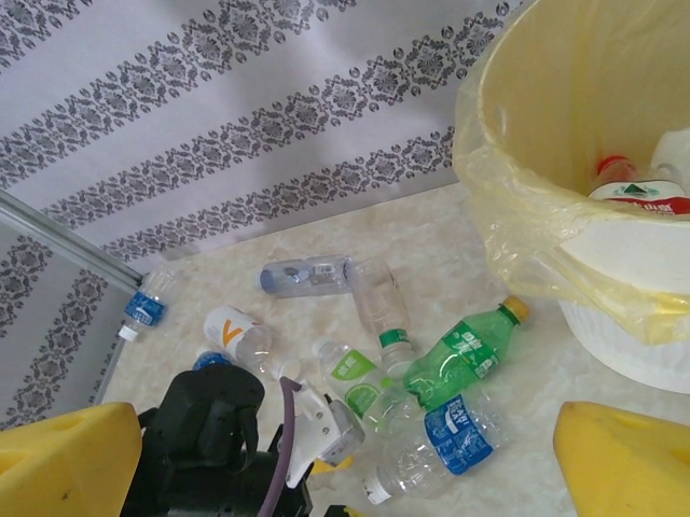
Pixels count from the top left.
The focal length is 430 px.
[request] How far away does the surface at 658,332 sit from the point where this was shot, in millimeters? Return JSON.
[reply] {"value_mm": 236}
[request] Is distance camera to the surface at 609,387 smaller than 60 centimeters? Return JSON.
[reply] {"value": true}
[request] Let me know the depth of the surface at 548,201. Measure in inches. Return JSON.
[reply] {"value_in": 8.4}
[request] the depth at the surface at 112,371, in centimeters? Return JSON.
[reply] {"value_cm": 89.0}
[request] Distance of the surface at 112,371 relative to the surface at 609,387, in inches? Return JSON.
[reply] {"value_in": 35.3}
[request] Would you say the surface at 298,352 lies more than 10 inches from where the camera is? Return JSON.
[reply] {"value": true}
